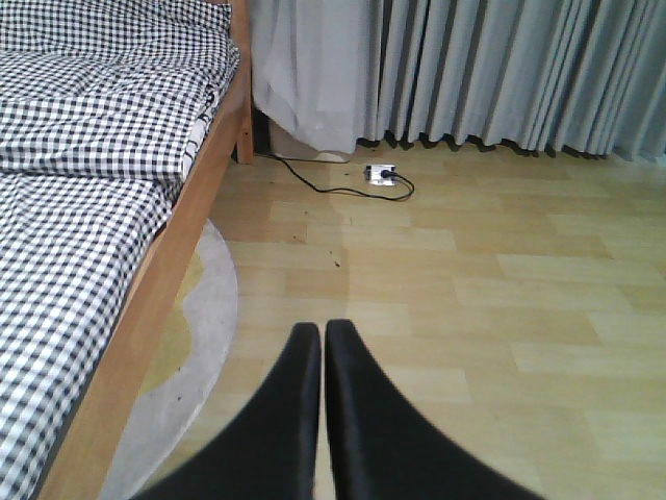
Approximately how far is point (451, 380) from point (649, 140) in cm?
162.7

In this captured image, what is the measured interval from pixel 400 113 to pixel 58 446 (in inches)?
72.11

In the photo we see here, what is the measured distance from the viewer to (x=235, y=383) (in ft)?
3.958

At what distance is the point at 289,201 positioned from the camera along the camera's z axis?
1.883 m

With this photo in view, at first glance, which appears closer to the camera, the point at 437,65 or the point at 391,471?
the point at 391,471

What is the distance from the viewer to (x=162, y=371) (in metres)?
1.213

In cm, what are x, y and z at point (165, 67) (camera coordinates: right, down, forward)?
(-39.9, -41.3, 133.0)

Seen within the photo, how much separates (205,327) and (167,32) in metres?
0.905

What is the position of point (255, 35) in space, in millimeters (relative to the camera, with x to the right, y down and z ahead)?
(-241, -701, 1889)

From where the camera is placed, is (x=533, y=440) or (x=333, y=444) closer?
(x=333, y=444)

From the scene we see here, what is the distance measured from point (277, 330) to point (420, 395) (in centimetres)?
39.5

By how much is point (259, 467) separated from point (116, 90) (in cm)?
120.8

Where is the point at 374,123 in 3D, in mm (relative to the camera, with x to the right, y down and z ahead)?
(224, -443, 2183)

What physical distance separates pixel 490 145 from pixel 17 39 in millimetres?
1770

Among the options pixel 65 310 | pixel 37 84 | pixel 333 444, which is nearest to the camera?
pixel 333 444

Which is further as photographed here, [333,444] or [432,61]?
[432,61]

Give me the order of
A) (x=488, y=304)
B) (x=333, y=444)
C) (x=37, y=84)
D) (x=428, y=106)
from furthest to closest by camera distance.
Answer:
1. (x=428, y=106)
2. (x=488, y=304)
3. (x=37, y=84)
4. (x=333, y=444)

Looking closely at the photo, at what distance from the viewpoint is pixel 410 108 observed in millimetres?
2172

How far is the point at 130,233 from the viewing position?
2.893ft

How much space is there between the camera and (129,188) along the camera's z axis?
97.2 cm

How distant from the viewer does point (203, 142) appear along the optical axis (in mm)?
1271

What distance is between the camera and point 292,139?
2.079 m

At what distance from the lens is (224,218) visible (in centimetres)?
177.2
